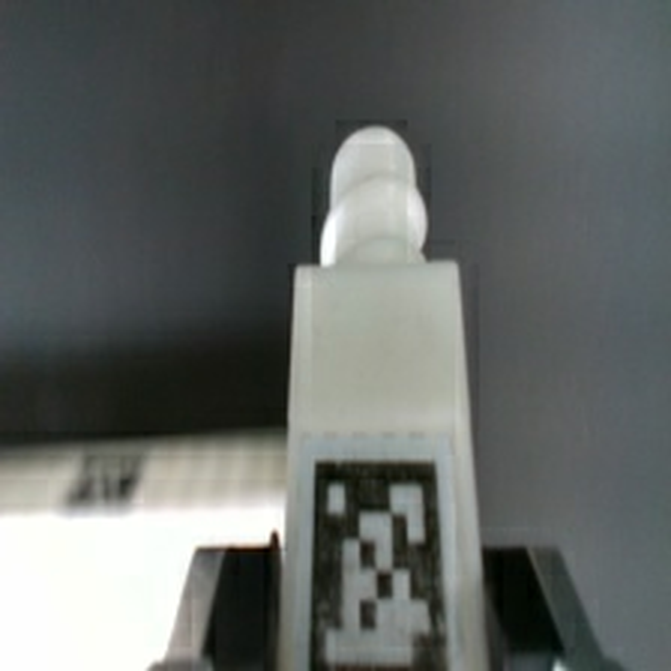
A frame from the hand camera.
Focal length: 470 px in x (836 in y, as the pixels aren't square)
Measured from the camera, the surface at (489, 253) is seventeen centimetres away.
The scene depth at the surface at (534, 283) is eighteen centimetres.
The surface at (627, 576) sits twenty centimetres from the camera.
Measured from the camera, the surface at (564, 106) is seventeen centimetres away.
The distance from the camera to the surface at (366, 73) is sixteen centimetres.
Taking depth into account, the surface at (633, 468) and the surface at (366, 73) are fourteen centimetres apart.
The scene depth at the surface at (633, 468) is nineteen centimetres.
